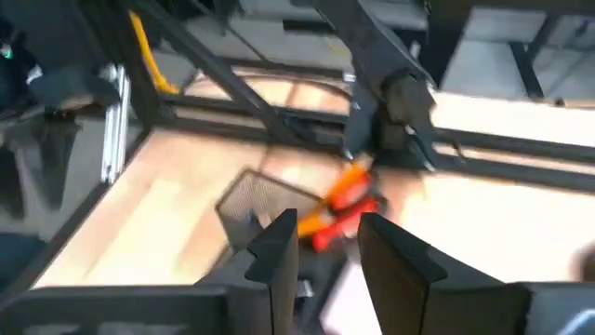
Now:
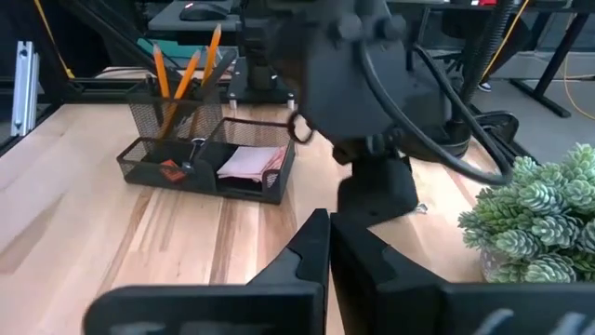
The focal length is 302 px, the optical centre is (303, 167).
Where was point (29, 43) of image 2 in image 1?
[120, 68]
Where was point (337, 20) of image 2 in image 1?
moved
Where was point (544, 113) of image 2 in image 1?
out of view
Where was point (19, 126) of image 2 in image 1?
[108, 168]
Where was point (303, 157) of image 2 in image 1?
hidden
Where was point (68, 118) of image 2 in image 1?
[158, 155]
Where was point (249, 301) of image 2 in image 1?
on the gripper
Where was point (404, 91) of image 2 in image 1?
moved
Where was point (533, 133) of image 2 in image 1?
out of view
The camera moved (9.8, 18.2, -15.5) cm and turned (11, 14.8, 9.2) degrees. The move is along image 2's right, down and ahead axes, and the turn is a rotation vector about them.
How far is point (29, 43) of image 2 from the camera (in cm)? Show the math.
Match in image 1: (120, 68)
Lens distortion: small
Corrected for the turn = (120, 68) rotated by (-11, -14.8, -9.2) degrees = (-11, 157)
Shift in y = 157 - 43 = 114 px
Pixels from centre = 157 - 167 = -10 px
Depth = (focal length · move down - pixels from centre · move ahead) / shift = (302 · 18.2 - (-10) · (-15.5)) / 114 = (5496.4 - 155) / 114 = 5341.4 / 114 = 46.9 cm
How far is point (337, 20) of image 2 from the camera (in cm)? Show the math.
Match in image 1: it moved, so can't triangulate
Depth ≈ 16.0 cm
